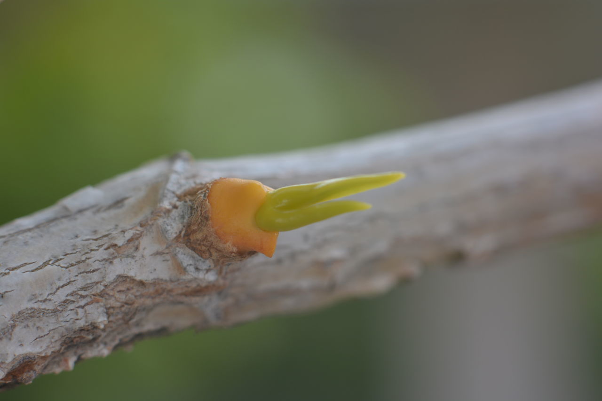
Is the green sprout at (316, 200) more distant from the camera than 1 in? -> yes
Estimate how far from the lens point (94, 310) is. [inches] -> Roughly 2.1 in from the viewpoint.
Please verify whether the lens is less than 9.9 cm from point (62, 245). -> yes
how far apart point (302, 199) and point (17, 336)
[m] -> Looks like 0.025 m.
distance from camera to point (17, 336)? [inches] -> The camera is 2.1 in from point (17, 336).
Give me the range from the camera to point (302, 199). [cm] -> 5.1 cm from the camera.
